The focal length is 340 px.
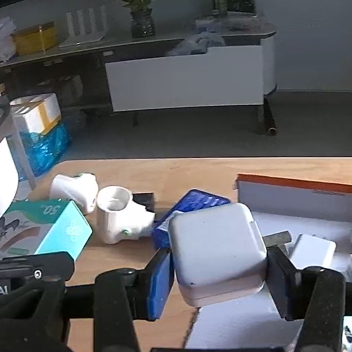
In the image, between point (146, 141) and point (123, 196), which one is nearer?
point (123, 196)

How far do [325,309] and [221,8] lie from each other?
1.525m

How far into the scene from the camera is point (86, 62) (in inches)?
62.08

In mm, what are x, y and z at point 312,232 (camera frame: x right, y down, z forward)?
(150, 63, 354)

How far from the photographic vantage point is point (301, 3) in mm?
1325

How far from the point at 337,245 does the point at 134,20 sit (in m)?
1.297

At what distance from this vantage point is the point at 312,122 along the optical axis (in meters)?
1.413

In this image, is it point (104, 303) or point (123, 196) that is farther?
point (123, 196)

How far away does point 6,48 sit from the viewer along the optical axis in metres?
1.437

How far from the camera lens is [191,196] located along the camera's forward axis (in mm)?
398

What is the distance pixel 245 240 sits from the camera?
0.414 ft

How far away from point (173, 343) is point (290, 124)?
4.294ft

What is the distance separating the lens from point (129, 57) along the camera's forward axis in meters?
1.296

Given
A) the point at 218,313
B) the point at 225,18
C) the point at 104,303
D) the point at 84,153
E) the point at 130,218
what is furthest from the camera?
the point at 84,153

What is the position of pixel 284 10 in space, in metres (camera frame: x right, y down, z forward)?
(0.475, -0.753, 1.366)

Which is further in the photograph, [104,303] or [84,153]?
[84,153]

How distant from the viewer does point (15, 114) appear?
1.248 meters

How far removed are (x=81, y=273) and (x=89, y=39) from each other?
1372 mm

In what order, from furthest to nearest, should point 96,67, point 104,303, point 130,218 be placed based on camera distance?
point 96,67 > point 130,218 > point 104,303

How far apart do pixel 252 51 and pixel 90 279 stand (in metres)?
0.994

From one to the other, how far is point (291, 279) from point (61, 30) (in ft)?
5.850

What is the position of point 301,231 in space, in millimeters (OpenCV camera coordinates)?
(139, 62, 359)

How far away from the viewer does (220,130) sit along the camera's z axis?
146.4 cm
